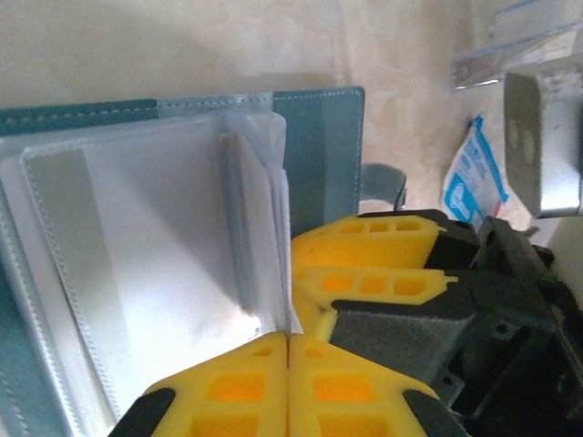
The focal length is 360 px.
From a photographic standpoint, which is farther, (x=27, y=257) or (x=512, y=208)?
(x=512, y=208)

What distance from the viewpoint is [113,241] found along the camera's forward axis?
10.5 cm

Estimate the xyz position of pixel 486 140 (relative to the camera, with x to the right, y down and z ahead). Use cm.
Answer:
(18.9, -7.6, 33.4)

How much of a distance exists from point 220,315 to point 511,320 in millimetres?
97

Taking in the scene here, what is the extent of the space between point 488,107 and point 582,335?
0.916ft

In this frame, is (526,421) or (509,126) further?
(509,126)

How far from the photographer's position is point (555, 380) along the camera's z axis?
0.089 meters

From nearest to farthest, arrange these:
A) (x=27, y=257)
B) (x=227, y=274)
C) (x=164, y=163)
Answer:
(x=27, y=257) < (x=164, y=163) < (x=227, y=274)

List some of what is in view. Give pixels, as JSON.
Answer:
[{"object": "clear sleeve", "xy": [164, 237]}]

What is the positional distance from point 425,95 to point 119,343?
222mm

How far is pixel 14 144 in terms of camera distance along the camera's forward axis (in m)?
0.086

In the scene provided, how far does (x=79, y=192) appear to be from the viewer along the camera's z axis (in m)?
0.096

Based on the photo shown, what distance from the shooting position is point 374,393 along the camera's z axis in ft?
0.212

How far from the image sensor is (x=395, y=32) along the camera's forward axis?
0.192 m

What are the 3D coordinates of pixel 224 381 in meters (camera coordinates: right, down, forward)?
(-0.012, 0.032, 0.071)

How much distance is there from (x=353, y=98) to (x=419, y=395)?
0.471 ft

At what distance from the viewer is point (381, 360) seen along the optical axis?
0.352 feet

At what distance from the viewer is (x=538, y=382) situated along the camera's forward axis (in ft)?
0.313
